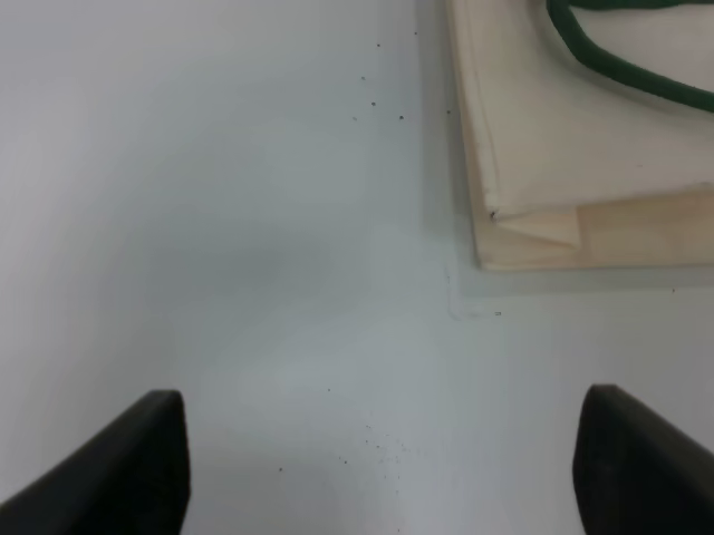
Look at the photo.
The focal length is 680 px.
Compute the depth of the spot at pixel (199, 90) in camera coordinates. Use centimetres. Just the number. Answer: 51.0
what is distance of the spot at pixel (441, 224) to the camera
Use centimetres. Just the number. Answer: 43.9
Is the separation between the spot at pixel (105, 57) and the camera under 110 cm? Answer: yes
Is the spot at pixel (665, 280) or is the spot at pixel (73, 94) the farther one from the camera? Answer: spot at pixel (73, 94)
Camera-to-spot at pixel (328, 157) range, in centimetres? Just the number. Answer: 47.2
